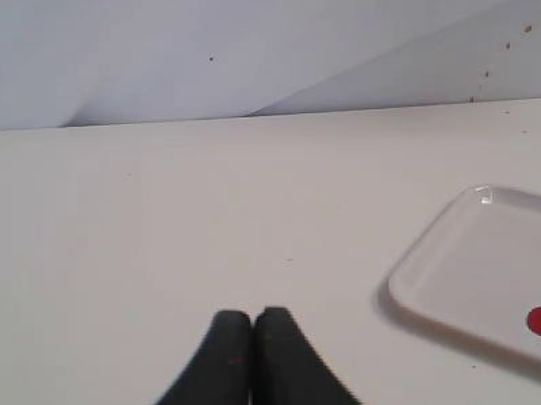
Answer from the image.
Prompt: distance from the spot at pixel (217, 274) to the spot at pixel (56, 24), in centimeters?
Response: 32.4 cm

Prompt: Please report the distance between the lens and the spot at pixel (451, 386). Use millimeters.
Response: 371 mm

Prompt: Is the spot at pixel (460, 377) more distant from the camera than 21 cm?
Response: yes

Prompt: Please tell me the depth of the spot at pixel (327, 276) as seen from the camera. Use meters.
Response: 0.461 m

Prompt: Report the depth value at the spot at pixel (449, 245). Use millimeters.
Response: 487 mm

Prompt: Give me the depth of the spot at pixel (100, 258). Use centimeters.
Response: 48.5 cm

